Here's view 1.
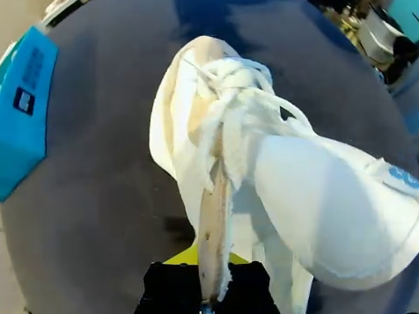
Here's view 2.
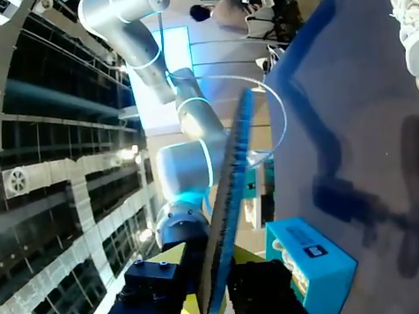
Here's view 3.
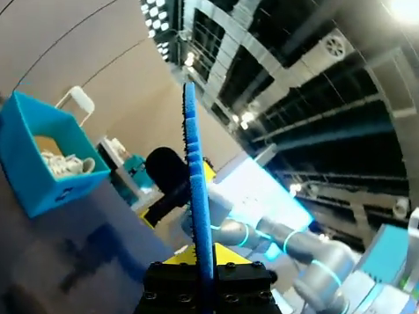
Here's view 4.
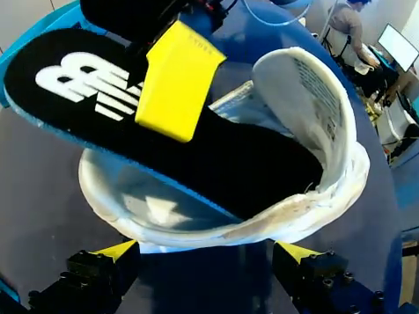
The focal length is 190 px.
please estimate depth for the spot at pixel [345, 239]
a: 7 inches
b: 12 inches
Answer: a
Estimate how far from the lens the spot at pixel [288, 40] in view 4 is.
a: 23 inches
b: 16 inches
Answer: b
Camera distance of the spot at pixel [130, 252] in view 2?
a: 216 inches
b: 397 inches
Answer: a
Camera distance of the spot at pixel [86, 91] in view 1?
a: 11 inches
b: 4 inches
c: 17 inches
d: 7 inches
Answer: a
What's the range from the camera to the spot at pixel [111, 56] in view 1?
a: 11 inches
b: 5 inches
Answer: a
